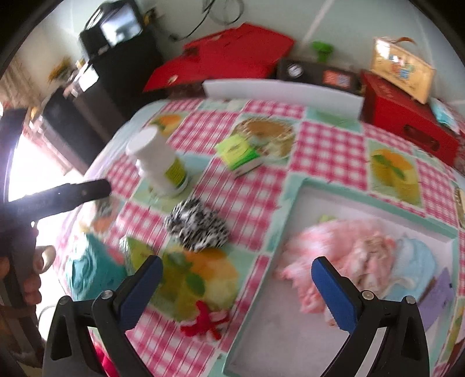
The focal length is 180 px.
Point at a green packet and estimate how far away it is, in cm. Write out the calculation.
Pixel: (240, 154)
Endpoints: (225, 165), (250, 144)
Apparent span = sqrt((250 - 225)**2 + (165 - 144)**2) = 33 px
Real span ~ 4.7 cm
Depth = focal length * real span / apparent span = 180 * 4.7 / 33 = 25.6 cm
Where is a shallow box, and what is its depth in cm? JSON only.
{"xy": [293, 203], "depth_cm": 19.1}
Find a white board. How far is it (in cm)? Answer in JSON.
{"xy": [282, 93], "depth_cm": 33.6}
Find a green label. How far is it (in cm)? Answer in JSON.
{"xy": [175, 173], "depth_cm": 22.7}
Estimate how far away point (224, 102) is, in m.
0.354
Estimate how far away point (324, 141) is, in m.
0.250
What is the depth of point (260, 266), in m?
0.185
